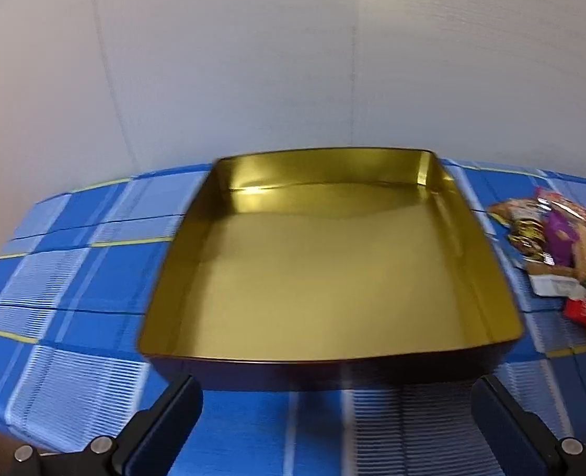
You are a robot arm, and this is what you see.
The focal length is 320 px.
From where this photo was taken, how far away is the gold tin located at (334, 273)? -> Around 11.8 in.
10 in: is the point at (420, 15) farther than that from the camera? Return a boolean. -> true
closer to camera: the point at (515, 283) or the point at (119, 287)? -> That would be the point at (515, 283).
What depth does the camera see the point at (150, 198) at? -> Roughly 17.8 in from the viewpoint.
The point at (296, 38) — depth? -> The depth is 15.6 in.
